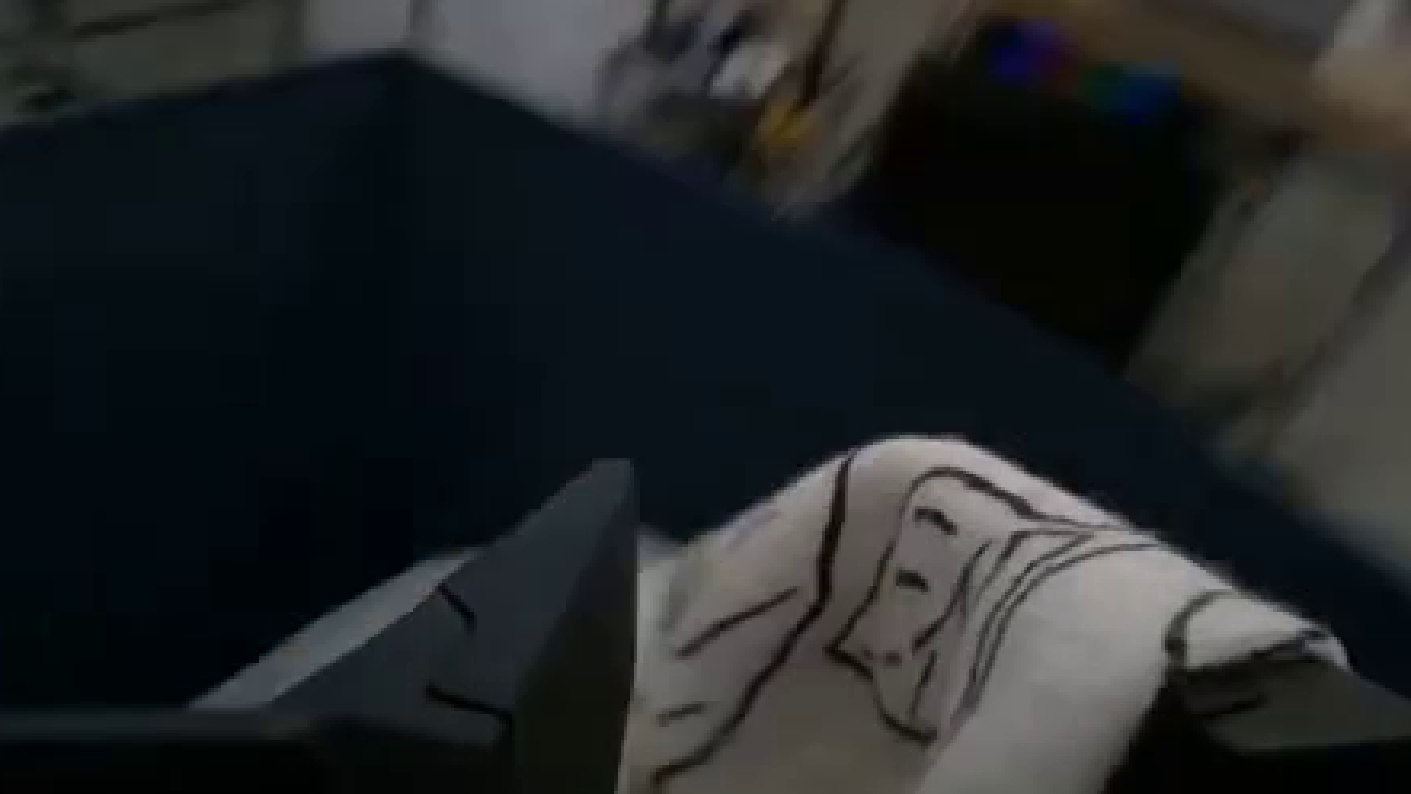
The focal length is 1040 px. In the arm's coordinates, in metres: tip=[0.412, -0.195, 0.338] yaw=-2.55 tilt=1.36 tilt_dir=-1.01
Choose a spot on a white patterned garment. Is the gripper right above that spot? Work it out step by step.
White patterned garment: at (926, 622)
Where the gripper would land: (773, 500)
Offset right in the picture ≈ 0.013 m
Offset up in the picture ≈ -0.016 m
Picture right, in the arm's axes = (cos(yaw), sin(yaw)) = (cos(-2.55), sin(-2.55)) = (-0.830, -0.558)
Picture up, in the arm's axes = (-sin(yaw), cos(yaw)) = (0.558, -0.830)
Move = offset right × picture right + offset up × picture up = 0.013 × (-0.830, -0.558) + (-0.016) × (0.558, -0.830) = (-0.020, 0.006) m
New position = tip + move = (0.412, -0.195) + (-0.020, 0.006) = (0.392, -0.189) m
Length of the move = √((-0.020)² + 0.006²) = 0.021 m
Lined up (within 0.02 m)? 0.021 ≥ 0.02, so no
